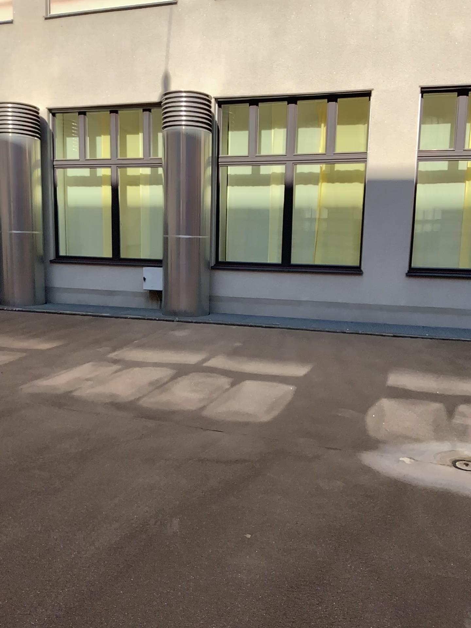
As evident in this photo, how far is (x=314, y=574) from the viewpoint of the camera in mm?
2299

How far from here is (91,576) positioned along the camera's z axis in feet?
7.31

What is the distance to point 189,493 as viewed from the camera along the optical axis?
2.99 metres

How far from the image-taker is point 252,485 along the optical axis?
123 inches

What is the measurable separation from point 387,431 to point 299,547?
1.79 m

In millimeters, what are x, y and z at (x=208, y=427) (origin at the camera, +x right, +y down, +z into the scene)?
(-215, 882, 4043)

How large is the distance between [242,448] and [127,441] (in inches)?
31.9

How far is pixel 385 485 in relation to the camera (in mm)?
3207

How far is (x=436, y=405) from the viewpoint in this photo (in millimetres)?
4559

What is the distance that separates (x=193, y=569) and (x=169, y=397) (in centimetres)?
244

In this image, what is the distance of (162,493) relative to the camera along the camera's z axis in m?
2.98

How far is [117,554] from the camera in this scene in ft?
7.83

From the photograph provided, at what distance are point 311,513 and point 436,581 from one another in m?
0.73

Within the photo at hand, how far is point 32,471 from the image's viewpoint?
3.19m

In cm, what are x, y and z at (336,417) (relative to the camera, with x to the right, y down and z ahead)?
(82, 86, 433)

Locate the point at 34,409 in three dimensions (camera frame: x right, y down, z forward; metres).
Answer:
(-1.64, 0.79, 4.26)
